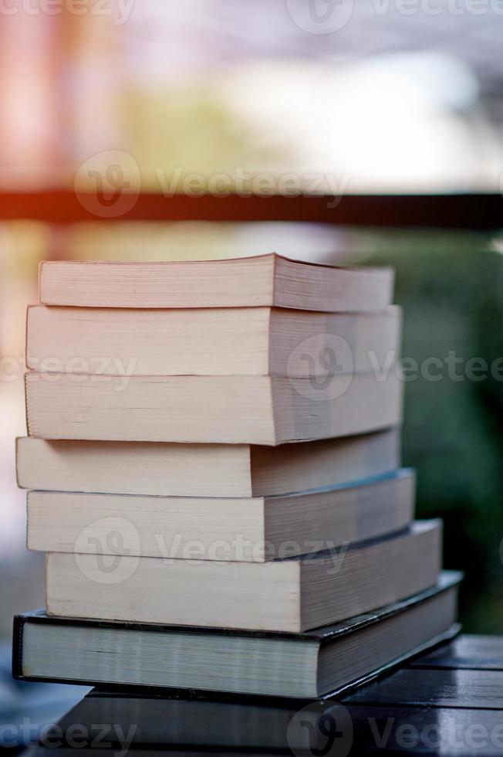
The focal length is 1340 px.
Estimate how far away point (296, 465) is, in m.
0.673
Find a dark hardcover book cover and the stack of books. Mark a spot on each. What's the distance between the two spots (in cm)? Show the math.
Dark hardcover book cover: at (308, 636), depth ≈ 61.8 cm
Stack of books: at (224, 480), depth ≈ 64.0 cm
Gap in the image plane ≈ 8.1 cm
Depth gap = 64.0 - 61.8 = 2.2 cm
Total distance = sqrt(gap in the image plane^2 + depth gap^2) = sqrt(8.1^2 + 2.2^2) = 8.4 cm
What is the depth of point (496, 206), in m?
0.866
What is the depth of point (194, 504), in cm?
64.5
